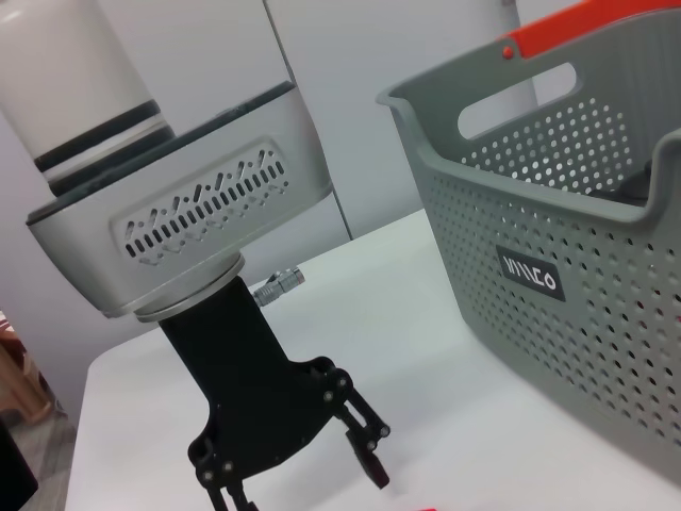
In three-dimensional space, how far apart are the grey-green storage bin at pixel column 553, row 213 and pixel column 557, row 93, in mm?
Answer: 532 millimeters
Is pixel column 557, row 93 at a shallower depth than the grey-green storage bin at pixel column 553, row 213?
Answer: no
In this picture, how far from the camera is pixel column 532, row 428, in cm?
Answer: 39.3 centimeters
